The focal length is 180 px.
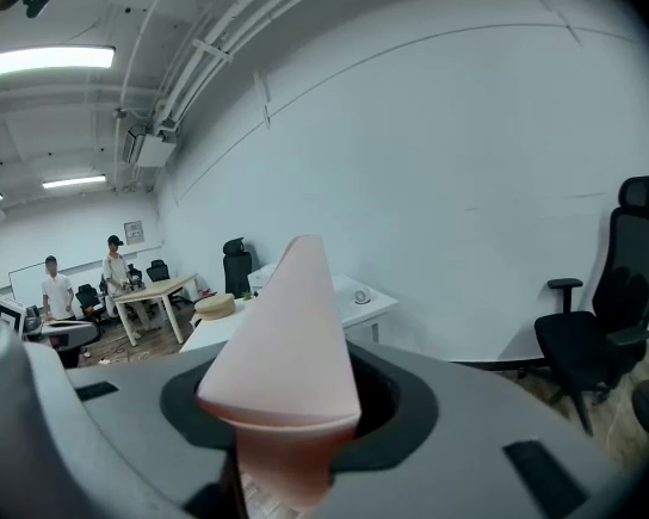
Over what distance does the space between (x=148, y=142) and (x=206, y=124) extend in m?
0.97

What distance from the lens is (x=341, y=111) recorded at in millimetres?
987

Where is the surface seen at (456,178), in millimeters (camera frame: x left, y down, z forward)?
(-730, -424, 826)

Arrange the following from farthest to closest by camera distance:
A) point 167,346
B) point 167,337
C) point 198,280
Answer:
point 198,280, point 167,337, point 167,346

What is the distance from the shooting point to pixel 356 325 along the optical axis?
0.68 metres

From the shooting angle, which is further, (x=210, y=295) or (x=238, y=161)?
(x=210, y=295)

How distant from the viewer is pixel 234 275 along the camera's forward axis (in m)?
1.74

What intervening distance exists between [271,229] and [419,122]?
1381 mm

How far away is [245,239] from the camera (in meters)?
1.81

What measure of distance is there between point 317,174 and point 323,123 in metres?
0.37

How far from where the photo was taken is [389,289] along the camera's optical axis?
119.0 cm

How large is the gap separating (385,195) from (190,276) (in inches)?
129.20

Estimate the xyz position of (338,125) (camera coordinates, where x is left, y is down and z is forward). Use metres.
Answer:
(-0.114, -0.892, 1.033)

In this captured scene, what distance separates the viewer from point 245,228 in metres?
1.76

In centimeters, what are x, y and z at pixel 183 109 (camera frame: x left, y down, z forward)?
(151.7, -166.4, 122.4)

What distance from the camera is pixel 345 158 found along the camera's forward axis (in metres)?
1.08

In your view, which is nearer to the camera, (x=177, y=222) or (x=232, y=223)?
(x=232, y=223)

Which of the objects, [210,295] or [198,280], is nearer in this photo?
[210,295]

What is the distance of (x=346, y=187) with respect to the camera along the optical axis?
1144 millimetres

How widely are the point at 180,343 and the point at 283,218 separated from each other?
220.8 centimetres

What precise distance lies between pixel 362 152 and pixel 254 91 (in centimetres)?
130.6

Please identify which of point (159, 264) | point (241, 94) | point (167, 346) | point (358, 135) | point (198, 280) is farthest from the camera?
point (159, 264)

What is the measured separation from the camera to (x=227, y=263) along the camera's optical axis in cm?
180.3
